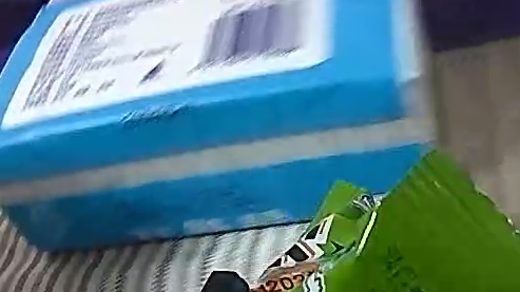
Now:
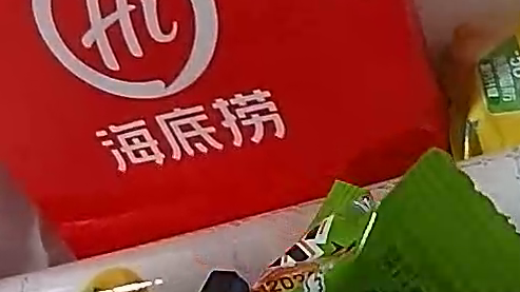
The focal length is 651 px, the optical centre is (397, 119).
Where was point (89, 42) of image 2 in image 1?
out of view
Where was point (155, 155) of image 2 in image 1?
out of view
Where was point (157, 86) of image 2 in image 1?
out of view
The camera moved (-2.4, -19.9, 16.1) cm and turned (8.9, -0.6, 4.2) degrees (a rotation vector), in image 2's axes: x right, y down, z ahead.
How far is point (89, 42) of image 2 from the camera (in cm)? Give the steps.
Match in image 1: out of view, so can't triangulate
Depth by eye: about 25.7 cm
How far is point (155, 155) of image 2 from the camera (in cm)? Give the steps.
Match in image 1: out of view, so can't triangulate
Depth by eye: about 29.7 cm
